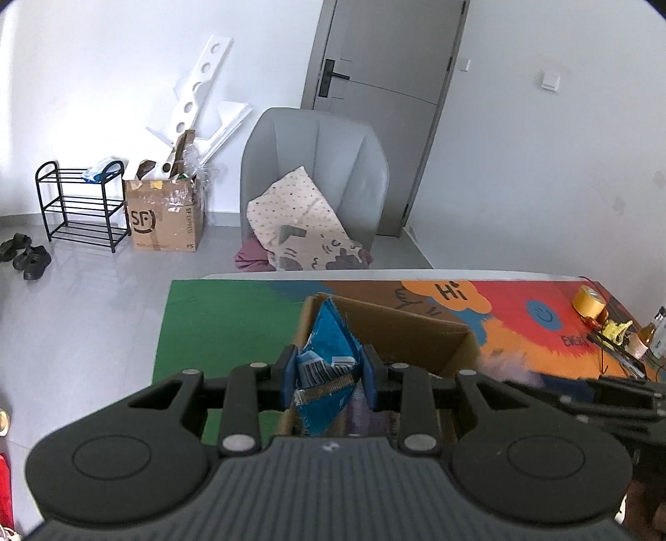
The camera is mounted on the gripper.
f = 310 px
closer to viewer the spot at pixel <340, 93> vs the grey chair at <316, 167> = grey chair at <316, 167>
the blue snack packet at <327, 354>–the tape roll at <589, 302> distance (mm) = 705
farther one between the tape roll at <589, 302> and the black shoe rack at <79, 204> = black shoe rack
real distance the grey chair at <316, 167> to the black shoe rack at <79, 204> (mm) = 1673
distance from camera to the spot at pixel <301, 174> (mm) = 930
